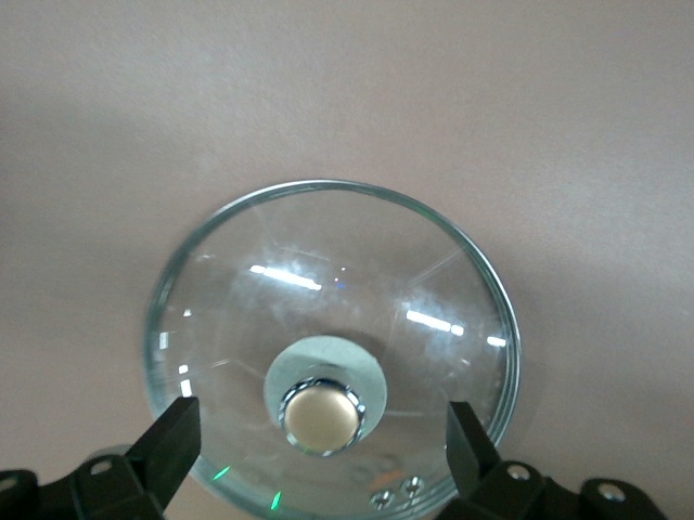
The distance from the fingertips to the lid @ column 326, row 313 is 4.2 inches.
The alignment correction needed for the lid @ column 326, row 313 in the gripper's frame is 0.2 inches left and 0.9 inches up.
